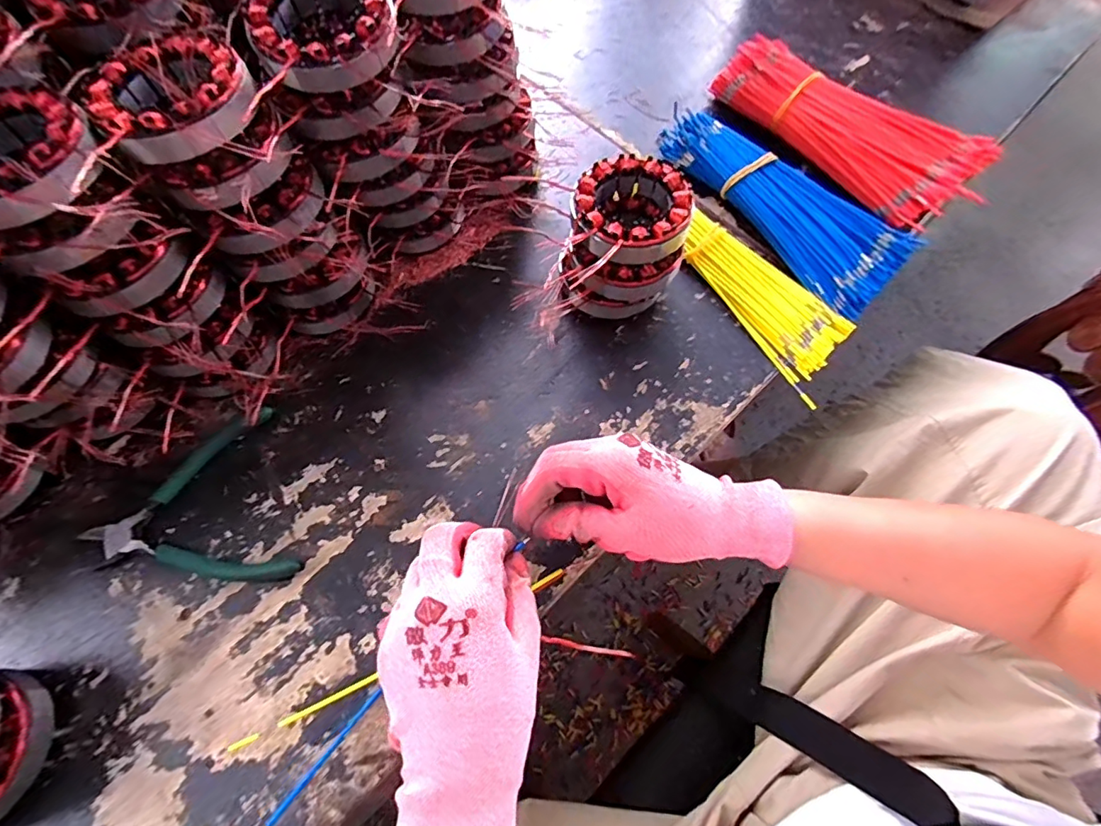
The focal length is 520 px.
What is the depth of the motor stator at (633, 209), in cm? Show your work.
Opposite edges: (572, 208), (693, 207)
Physical size across the line of sight ≈ 9.1 cm
Size in pixels = sqrt((693 - 572)^2 + (208 - 207)^2) = 121 px
Distance from the camera = focal length * physical size / size in pixels = 520 * 9.1 / 121 = 39.1 cm
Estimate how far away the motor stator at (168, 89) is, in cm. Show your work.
Opposite edges: (80, 97), (253, 97)
Physical size across the line of sight ≈ 10.0 cm
Size in pixels = 253 - 80 = 173 px
Distance from the camera = focal length * physical size / size in pixels = 520 * 10.0 / 173 = 30.1 cm
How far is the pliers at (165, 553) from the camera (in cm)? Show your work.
Opposite edges: (84, 540), (244, 421)
Physical size across the line of sight ≈ 14.3 cm
Size in pixels = sqrt((244 - 84)^2 + (540 - 421)^2) = 199 px
Distance from the camera = focal length * physical size / size in pixels = 520 * 14.3 / 199 = 37.4 cm
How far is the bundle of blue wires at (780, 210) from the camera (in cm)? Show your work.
Opposite edges: (658, 137), (896, 275)
Physical size across the line of sight ≈ 25.4 cm
Size in pixels = sqrt((896 - 658)^2 + (275 - 137)^2) = 275 px
Distance from the camera = focal length * physical size / size in pixels = 520 * 25.4 / 275 = 48.0 cm
